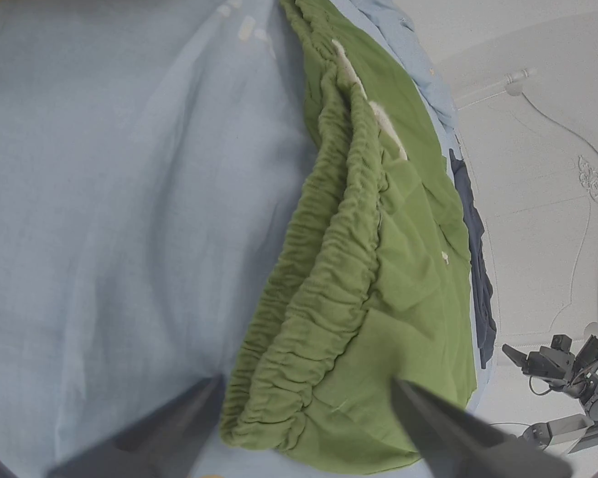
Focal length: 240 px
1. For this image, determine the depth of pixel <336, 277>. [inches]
3.4 in
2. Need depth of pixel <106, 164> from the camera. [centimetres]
6.4 cm
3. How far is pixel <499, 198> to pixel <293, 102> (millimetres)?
1118 mm
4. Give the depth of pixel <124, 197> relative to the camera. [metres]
0.067 m
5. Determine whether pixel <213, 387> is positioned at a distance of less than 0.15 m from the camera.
yes
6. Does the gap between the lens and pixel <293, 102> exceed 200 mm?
no
